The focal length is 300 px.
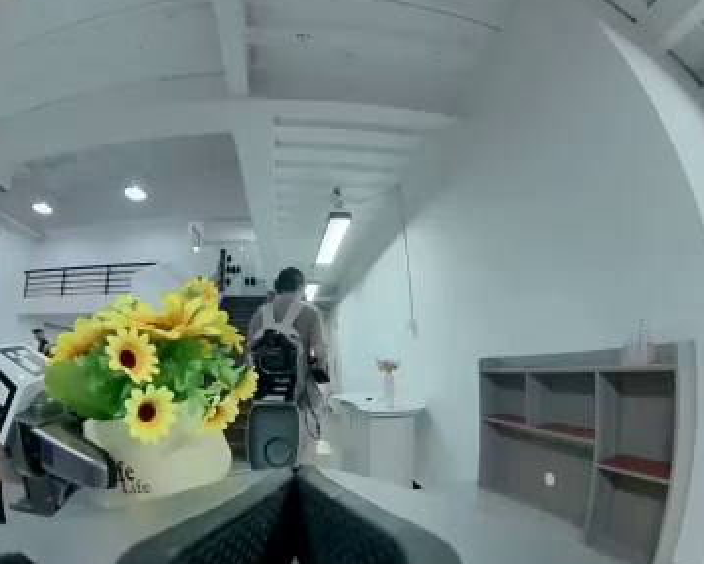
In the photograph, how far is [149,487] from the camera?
0.442 ft

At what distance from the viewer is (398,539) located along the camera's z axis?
5.6cm

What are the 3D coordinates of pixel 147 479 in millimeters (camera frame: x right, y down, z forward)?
(-128, 124, 136)

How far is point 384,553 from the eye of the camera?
0.184 ft

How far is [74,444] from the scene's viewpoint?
13.0 cm

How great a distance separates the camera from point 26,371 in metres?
0.15

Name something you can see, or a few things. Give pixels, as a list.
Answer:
- backpack (283, 349)
- small white pot (163, 464)

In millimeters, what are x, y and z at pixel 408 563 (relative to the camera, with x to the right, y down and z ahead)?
(15, 59, 48)

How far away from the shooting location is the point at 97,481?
12.4 cm

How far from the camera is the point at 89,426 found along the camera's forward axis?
138mm

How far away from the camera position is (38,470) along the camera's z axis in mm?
119
